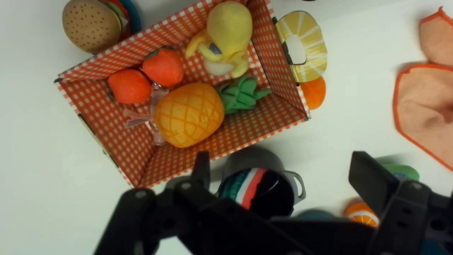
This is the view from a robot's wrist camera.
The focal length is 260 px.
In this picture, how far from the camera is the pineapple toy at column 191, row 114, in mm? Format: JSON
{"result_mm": 328}
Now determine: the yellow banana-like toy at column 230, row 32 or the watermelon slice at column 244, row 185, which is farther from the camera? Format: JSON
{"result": "watermelon slice"}
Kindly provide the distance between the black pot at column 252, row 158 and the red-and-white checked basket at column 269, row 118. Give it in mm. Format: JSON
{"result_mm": 76}
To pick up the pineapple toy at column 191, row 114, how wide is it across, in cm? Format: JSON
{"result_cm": 9.3}
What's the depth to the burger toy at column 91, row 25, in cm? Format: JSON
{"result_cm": 31.0}
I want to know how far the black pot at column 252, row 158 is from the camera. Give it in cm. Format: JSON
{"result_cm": 39.5}
